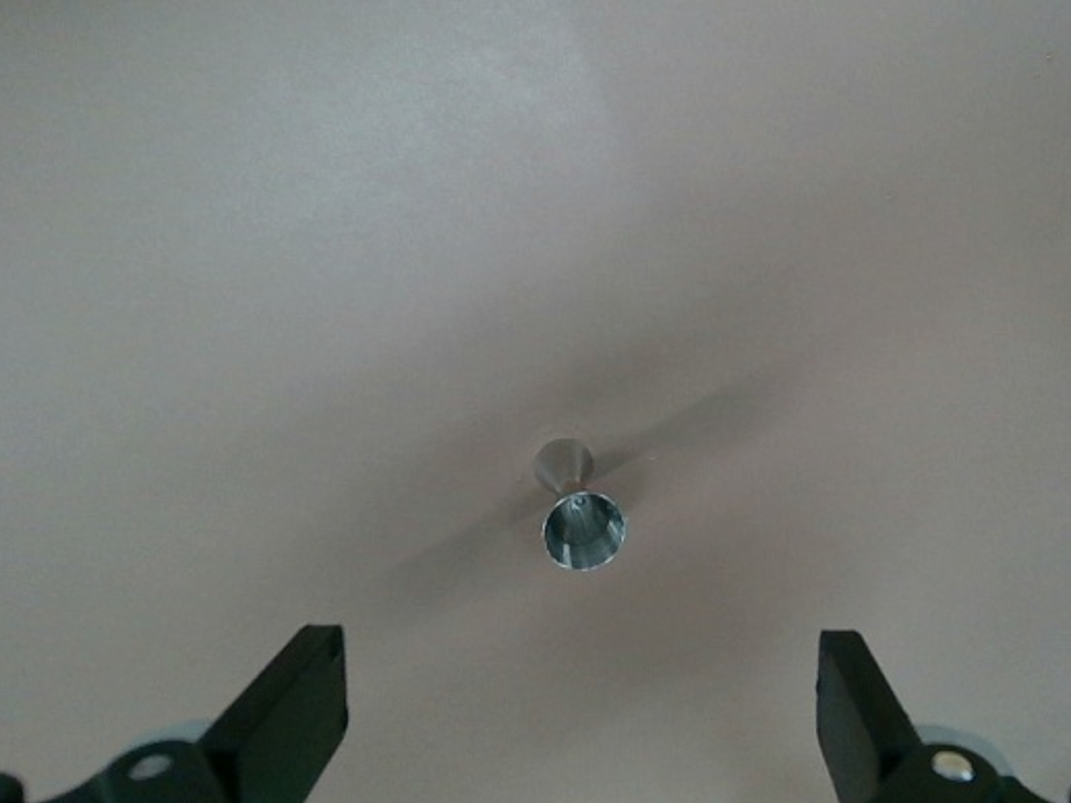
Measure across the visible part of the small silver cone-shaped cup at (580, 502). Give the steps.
Physical span ~ 8.7 cm
Opposite edges: (572, 440), (589, 567)
Apparent span = sqrt((589 - 572)**2 + (567 - 440)**2) = 128 px
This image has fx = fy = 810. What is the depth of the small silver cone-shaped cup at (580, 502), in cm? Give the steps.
Distance from the camera = focal length * physical span / apparent span = 810 * 8.7 / 128 = 55.1 cm
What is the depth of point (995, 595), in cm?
64.0
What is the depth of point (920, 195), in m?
0.581
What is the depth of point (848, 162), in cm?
56.8
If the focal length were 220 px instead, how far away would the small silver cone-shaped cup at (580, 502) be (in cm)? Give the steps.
Distance from the camera = focal length * physical span / apparent span = 220 * 8.7 / 128 = 15.0 cm
